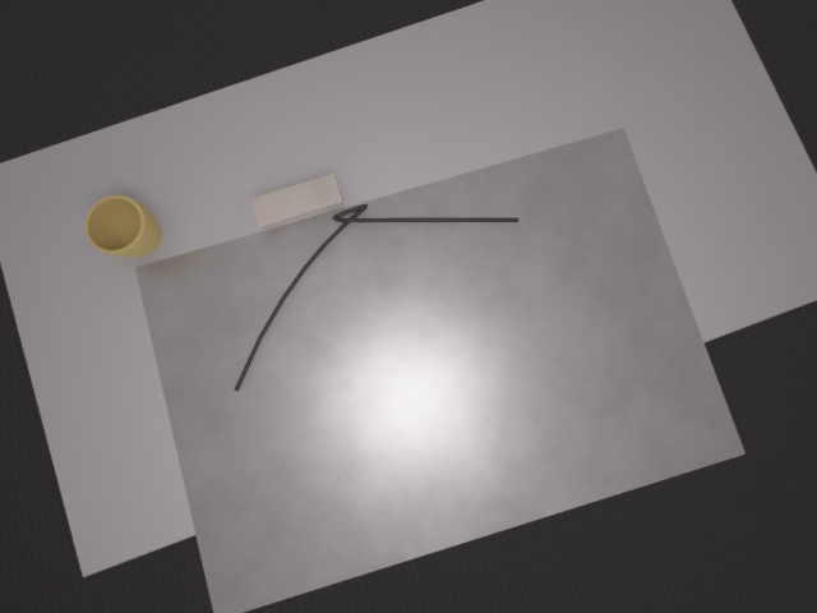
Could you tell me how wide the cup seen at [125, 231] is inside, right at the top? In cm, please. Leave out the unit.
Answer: 6
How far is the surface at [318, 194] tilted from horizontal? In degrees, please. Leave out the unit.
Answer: 0
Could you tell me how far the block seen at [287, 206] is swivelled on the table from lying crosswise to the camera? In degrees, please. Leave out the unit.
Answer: 18
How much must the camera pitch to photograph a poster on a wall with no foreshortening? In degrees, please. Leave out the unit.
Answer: 84
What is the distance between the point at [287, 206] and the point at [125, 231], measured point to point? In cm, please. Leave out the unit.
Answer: 21
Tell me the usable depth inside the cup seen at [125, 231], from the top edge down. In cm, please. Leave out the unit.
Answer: 5
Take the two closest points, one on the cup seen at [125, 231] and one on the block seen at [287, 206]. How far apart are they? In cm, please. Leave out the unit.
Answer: 12
